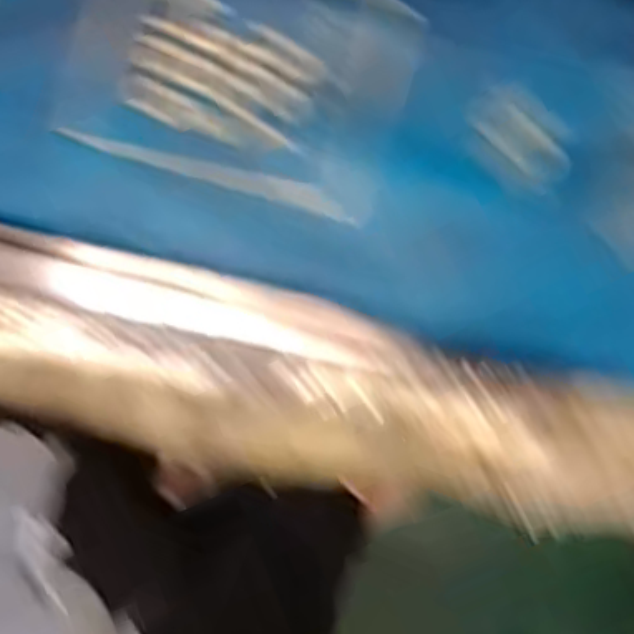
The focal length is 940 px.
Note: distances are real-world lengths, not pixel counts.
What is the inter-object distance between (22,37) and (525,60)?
270mm

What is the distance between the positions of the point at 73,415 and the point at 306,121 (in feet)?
0.64

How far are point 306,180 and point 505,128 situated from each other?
0.357 feet

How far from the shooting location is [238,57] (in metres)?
0.50

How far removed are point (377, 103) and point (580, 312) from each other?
151 mm

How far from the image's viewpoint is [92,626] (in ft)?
1.12

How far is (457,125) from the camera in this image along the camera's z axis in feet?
1.62

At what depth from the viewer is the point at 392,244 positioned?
19.28 inches

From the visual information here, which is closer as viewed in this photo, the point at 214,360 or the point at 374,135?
the point at 214,360

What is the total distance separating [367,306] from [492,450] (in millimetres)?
103

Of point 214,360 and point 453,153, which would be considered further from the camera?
point 453,153

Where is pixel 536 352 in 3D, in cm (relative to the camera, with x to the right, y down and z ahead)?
(11.2, 1.8, 49.0)

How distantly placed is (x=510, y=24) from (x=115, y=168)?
22.5 cm

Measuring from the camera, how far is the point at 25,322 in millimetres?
436

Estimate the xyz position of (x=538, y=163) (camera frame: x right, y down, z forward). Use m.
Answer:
(0.116, -0.081, 0.495)

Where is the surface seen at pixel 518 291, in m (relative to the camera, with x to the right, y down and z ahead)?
(0.104, -0.014, 0.490)

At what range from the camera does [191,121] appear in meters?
0.49

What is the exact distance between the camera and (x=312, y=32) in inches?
19.68

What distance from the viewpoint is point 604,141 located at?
0.50 metres

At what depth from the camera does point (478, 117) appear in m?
0.49
